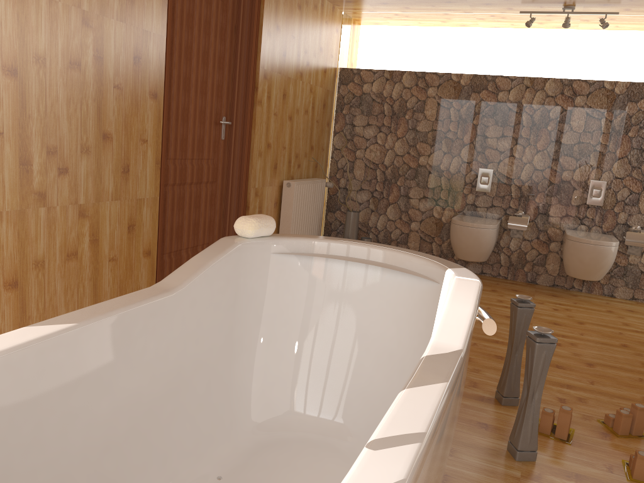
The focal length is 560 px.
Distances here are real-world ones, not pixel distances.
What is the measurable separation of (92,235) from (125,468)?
1.49m

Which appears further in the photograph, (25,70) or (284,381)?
(25,70)

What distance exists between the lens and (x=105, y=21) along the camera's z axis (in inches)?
98.1

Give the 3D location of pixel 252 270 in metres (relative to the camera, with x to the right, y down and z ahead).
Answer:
(-0.24, 0.10, 1.92)

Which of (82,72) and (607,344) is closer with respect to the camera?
(82,72)

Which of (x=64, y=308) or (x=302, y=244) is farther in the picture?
(x=64, y=308)

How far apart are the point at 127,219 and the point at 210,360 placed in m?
1.35

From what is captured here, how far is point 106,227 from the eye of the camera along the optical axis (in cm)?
270

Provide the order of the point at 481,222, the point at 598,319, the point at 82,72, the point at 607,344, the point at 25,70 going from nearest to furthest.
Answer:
the point at 25,70, the point at 82,72, the point at 607,344, the point at 598,319, the point at 481,222

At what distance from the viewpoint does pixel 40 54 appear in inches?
86.9

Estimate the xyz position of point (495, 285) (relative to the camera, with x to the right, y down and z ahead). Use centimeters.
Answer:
(144, 36, 462)

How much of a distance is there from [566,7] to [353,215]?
2.29m

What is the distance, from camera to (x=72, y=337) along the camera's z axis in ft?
4.00

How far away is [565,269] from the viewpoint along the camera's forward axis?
445 centimetres

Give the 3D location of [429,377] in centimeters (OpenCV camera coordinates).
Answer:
(22, 28, 113)

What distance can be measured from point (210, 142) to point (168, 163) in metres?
0.45

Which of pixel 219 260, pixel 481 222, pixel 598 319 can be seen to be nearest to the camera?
pixel 219 260

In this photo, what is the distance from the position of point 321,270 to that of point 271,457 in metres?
0.65

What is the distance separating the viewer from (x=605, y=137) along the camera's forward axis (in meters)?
4.43

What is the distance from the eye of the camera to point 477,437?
2109 millimetres

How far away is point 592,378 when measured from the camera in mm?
2798

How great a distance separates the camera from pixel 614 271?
4.53 metres

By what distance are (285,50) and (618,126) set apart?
2.66m
